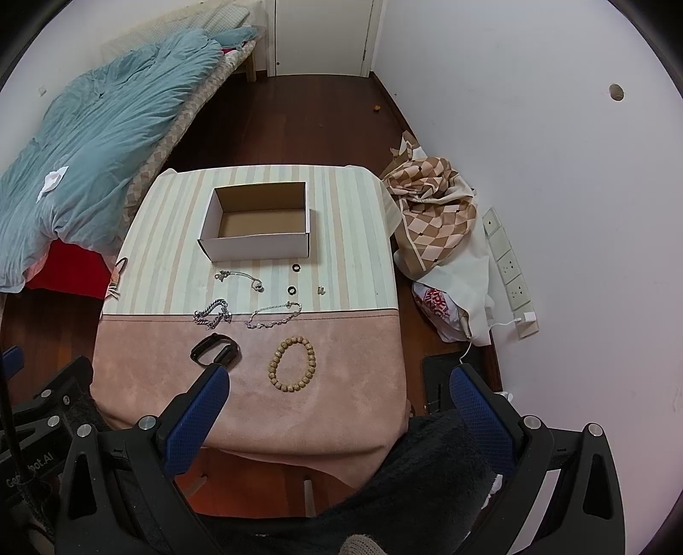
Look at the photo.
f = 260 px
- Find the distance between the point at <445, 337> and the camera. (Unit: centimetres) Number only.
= 86.4
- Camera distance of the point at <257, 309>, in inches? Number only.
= 16.2
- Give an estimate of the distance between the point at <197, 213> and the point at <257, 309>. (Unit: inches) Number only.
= 10.5
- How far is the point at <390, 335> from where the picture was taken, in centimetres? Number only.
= 41.5
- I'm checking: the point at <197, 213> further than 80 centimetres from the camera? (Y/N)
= N
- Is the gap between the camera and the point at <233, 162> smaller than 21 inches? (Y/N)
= N
